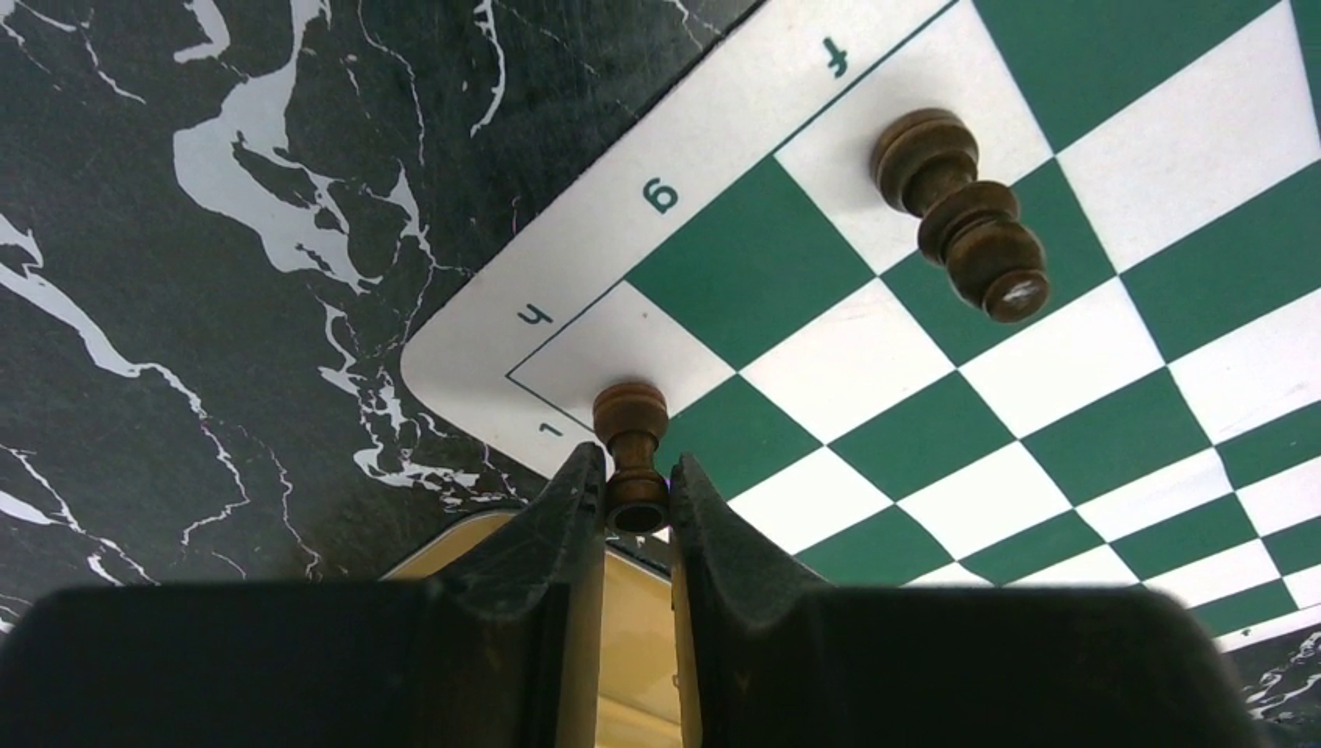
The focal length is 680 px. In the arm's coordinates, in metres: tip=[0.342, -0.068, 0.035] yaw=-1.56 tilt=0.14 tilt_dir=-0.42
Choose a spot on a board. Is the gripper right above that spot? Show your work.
Board: pixel (1075, 448)
Going straight down, the gripper lands at: (637, 460)
Offset right in the picture ≈ 0.119 m
Offset up in the picture ≈ -0.020 m
Picture right, in the arm's axes = (cos(yaw), sin(yaw)) = (cos(-1.56), sin(-1.56)) = (0.011, -1.000)
Picture up, in the arm's axes = (-sin(yaw), cos(yaw)) = (1.000, 0.011)
Move = offset right × picture right + offset up × picture up = 0.119 × (0.011, -1.000) + (-0.020) × (1.000, 0.011) = (-0.019, -0.119) m
New position = tip + move = (0.342, -0.068) + (-0.019, -0.119) = (0.323, -0.187) m
Length of the move = √((-0.019)² + (-0.119)²) = 0.121 m
Lined up (within 0.02 m)? 0.121 ≥ 0.02, so no
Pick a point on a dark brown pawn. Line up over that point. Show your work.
Dark brown pawn: pixel (974, 240)
Going straight down, the gripper lands at: (637, 460)
Offset right in the picture ≈ 0.047 m
Offset up in the picture ≈ 0.065 m
Picture right, in the arm's axes = (cos(yaw), sin(yaw)) = (cos(-1.56), sin(-1.56)) = (0.011, -1.000)
Picture up, in the arm's axes = (-sin(yaw), cos(yaw)) = (1.000, 0.011)
Move = offset right × picture right + offset up × picture up = 0.047 × (0.011, -1.000) + 0.065 × (1.000, 0.011) = (0.066, -0.046) m
New position = tip + move = (0.342, -0.068) + (0.066, -0.046) = (0.408, -0.114) m
Length of the move = √(0.066² + (-0.046)²) = 0.080 m
Lined up already (within 0.02 m)? 0.080 ≥ 0.02, so no
